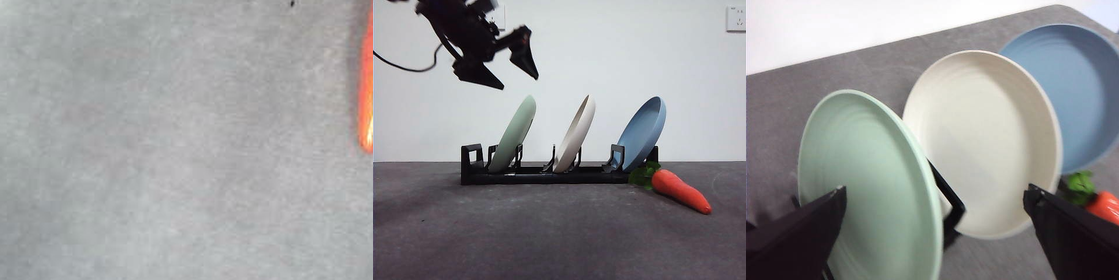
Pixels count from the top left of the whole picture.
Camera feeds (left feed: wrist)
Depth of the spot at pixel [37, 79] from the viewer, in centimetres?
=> The depth is 41 centimetres.
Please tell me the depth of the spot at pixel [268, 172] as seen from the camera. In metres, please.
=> Its depth is about 0.34 metres.
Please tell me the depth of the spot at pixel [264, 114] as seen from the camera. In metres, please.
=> The spot at pixel [264, 114] sits about 0.35 metres away.
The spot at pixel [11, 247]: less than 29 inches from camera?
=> Yes
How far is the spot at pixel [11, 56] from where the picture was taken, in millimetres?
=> Maybe 423 millimetres.
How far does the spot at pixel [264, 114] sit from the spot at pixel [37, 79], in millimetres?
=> 155 millimetres
